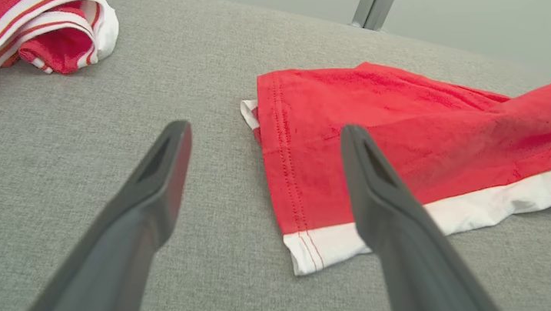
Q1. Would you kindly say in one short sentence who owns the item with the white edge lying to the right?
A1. I can't tell from the photo who owns it.

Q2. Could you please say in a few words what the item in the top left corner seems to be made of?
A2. Soft cloth

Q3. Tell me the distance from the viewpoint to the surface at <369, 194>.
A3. roughly 8.5 centimetres

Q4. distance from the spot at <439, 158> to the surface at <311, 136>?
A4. roughly 8.5 centimetres

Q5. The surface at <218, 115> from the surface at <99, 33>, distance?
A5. roughly 12.7 centimetres

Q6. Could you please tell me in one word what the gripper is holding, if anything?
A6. Nothing

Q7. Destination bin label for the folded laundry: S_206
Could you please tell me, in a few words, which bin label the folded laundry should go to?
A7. Bin S_206

